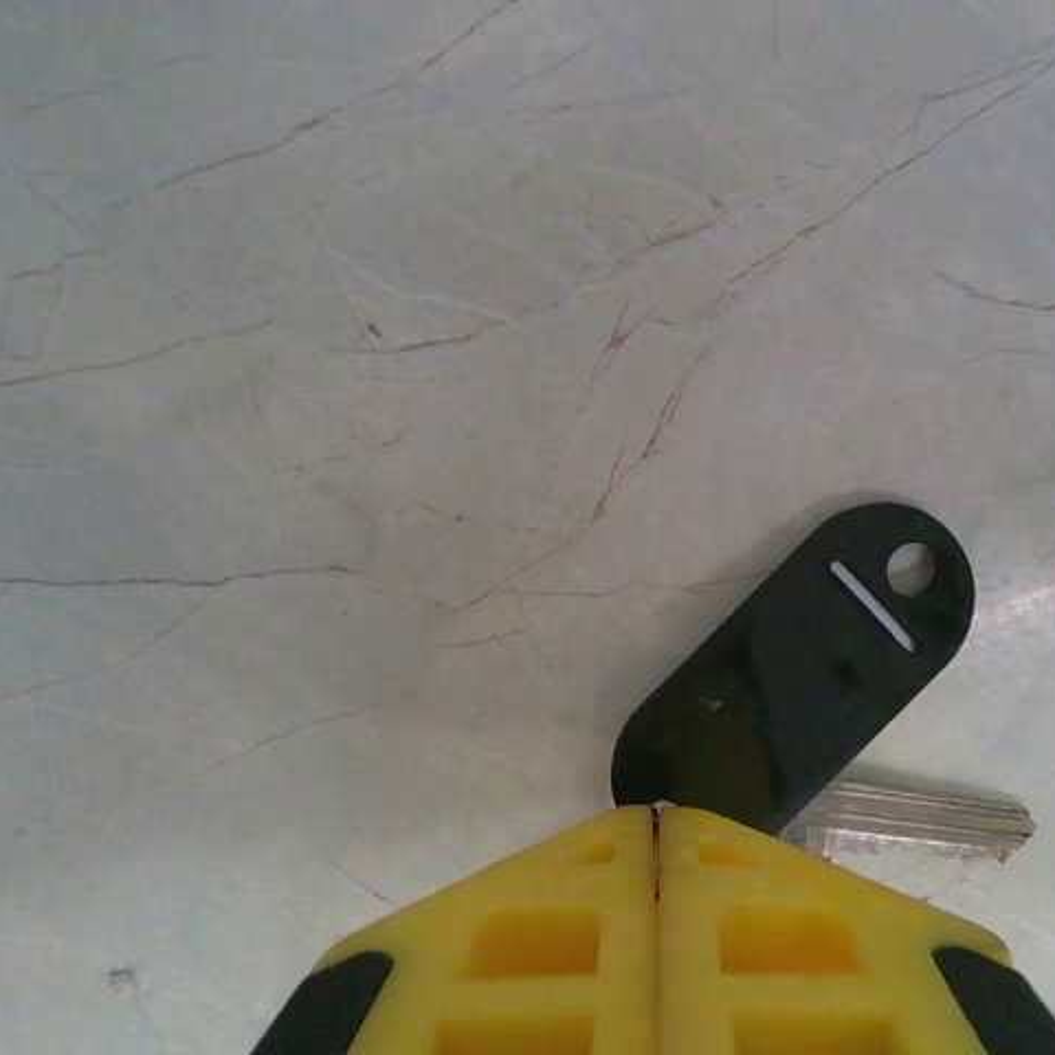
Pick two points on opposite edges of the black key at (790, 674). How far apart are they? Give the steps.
Physical span ≈ 2.2 cm
Edge pixels: (730, 614), (862, 746)
Apparent span = √((862 − 730)² + (746 − 614)²) = 187 px
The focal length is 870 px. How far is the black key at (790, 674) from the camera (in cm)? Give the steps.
Distance from the camera = focal length × physical span / apparent span = 870 × 2.2 / 187 = 10.2 cm
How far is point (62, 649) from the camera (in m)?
0.10
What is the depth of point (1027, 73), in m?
0.09
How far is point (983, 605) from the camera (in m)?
0.10
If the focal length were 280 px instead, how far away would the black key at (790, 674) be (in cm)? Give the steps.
Distance from the camera = focal length × physical span / apparent span = 280 × 2.2 / 187 = 3.3 cm
